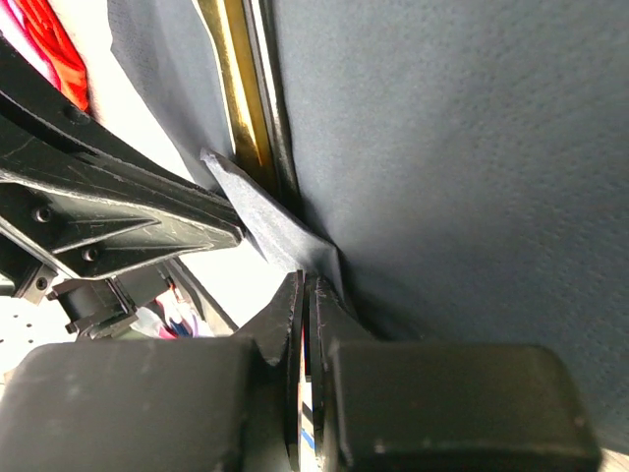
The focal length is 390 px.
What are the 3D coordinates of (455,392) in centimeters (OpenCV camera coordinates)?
(1.2, 1.3, 3.2)

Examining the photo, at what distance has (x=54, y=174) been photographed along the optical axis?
0.138 m

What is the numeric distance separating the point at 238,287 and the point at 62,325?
296mm

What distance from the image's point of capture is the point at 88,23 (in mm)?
223

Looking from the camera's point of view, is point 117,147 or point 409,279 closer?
point 409,279

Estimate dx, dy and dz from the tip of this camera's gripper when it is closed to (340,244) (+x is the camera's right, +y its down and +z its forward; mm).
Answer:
(11, -15, -25)

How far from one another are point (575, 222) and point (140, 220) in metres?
0.154

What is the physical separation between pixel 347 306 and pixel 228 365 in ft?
0.335

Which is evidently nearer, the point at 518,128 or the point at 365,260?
the point at 518,128

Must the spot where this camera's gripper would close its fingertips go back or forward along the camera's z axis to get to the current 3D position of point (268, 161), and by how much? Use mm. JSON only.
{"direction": "back", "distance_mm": 22}

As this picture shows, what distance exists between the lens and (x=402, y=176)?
0.086 meters

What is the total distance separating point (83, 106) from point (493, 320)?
39.1 cm

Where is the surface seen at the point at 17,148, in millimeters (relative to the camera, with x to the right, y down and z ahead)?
(-104, -30, 133)

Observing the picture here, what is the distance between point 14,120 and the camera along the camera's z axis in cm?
13.9

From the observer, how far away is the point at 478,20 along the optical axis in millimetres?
56

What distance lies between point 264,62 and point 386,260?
6.2 centimetres

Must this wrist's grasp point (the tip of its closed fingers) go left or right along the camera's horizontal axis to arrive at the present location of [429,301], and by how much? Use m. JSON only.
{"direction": "right", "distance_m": 0.033}

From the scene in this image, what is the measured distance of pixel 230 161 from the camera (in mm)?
140

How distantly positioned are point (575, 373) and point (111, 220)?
16.8cm

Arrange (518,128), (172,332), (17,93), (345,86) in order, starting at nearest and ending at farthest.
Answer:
1. (518,128)
2. (345,86)
3. (17,93)
4. (172,332)

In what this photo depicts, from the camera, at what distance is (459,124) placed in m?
0.067

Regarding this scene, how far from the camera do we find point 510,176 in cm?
6.5

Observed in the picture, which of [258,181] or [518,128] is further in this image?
[258,181]

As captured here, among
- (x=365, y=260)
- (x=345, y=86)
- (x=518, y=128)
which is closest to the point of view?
(x=518, y=128)

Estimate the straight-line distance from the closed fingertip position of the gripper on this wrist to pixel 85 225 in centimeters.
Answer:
10.0

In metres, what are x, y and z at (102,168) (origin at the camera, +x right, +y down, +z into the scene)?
(-0.084, -0.026, 0.150)

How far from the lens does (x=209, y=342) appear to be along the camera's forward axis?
3.5 cm
